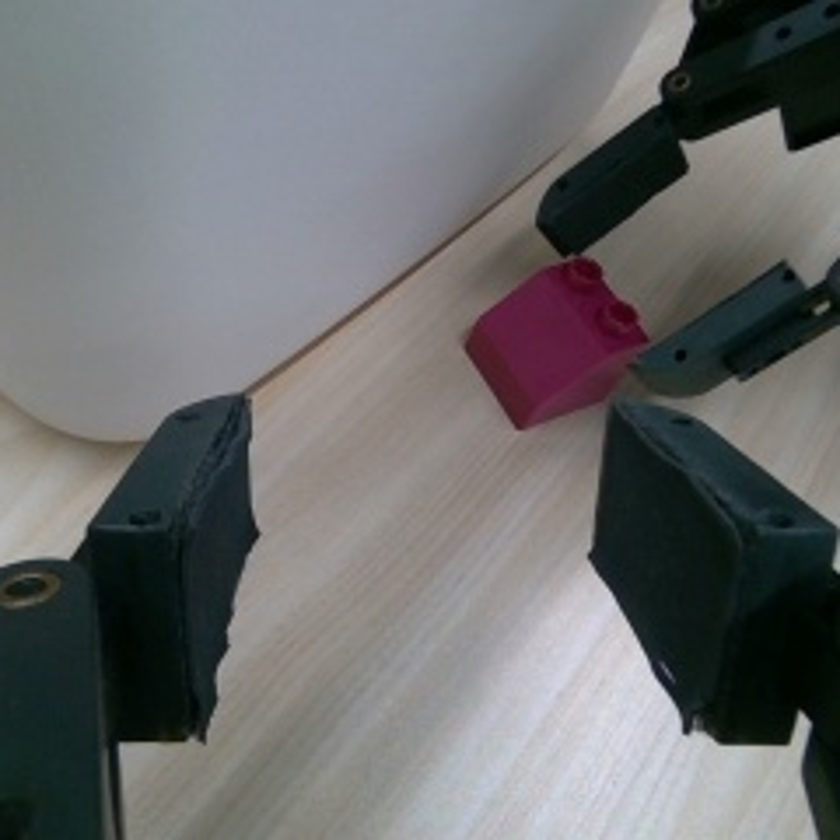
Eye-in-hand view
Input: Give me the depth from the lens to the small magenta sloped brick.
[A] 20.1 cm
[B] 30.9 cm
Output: A
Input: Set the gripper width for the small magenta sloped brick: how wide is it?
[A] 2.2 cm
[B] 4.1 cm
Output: B
